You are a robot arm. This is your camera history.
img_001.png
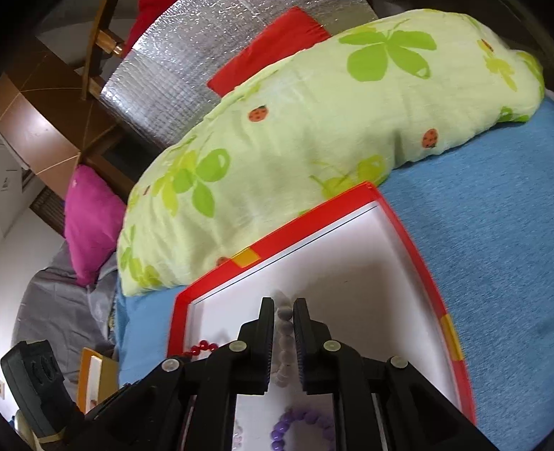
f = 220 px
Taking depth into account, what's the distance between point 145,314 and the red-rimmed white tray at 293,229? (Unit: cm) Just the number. 39.8
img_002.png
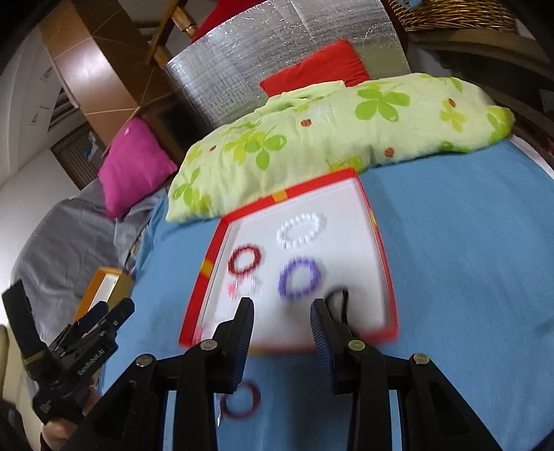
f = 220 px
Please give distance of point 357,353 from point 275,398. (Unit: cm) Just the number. 16.2
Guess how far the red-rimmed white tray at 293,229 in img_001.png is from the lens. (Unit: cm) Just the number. 19.2
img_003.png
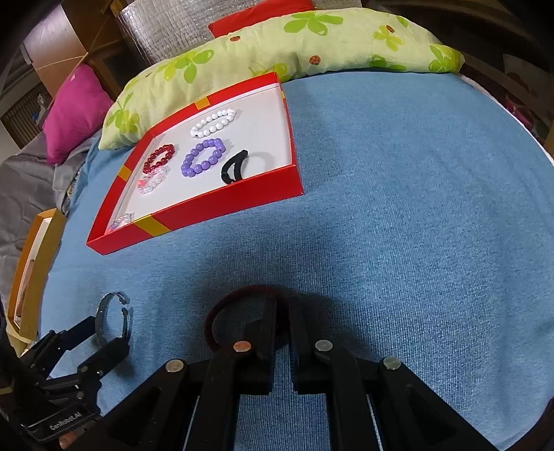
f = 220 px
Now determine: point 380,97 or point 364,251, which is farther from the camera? point 380,97
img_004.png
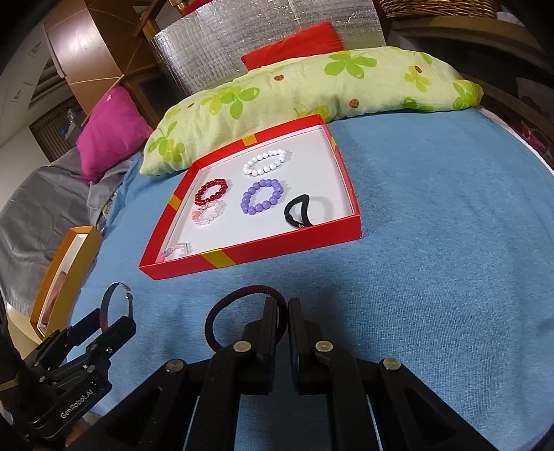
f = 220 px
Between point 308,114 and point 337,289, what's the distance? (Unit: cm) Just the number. 32.3
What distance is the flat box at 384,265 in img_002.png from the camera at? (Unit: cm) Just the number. 19.9
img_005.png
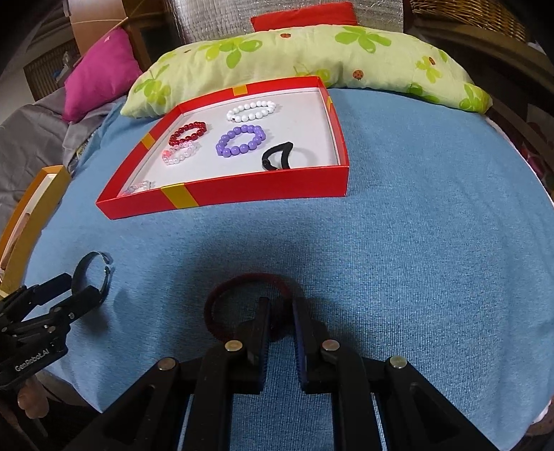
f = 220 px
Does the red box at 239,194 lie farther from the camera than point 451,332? yes
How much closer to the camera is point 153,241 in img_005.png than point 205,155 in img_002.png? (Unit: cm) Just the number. 32.3
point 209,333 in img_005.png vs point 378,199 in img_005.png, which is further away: point 378,199 in img_005.png
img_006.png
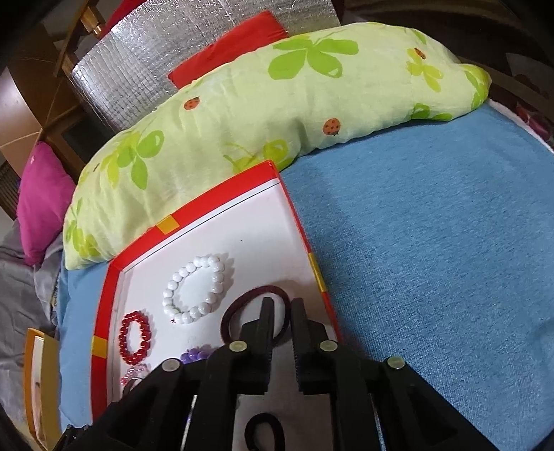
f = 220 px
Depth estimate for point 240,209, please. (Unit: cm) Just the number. 21.3
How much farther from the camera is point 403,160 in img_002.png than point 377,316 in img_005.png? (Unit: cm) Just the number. 20.8
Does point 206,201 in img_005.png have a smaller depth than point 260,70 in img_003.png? yes
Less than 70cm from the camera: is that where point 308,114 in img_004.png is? yes
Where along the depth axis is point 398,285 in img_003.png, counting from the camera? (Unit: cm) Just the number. 10.8
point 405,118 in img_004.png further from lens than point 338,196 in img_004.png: yes
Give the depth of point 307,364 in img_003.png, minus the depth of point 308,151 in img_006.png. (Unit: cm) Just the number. -15.9
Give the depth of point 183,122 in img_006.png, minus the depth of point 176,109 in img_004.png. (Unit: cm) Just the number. -31.7
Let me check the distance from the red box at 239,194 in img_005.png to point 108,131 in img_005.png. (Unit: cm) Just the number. 61.8
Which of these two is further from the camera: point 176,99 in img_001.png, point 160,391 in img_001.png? point 176,99 in img_001.png
